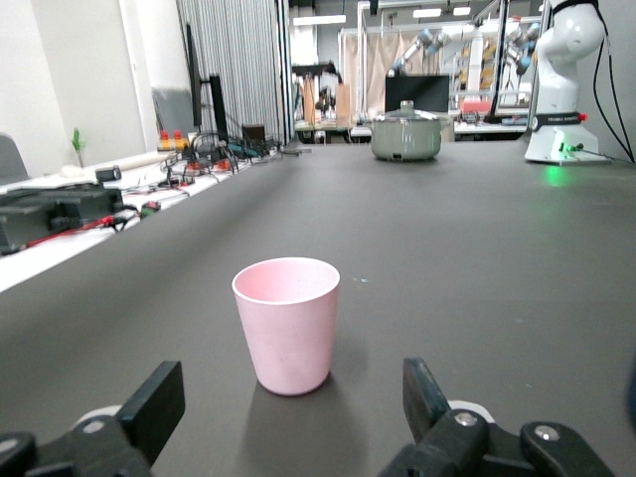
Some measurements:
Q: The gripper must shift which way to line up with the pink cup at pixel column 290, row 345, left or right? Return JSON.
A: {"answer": "left"}
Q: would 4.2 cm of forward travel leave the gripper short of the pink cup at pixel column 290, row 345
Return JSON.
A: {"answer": true}
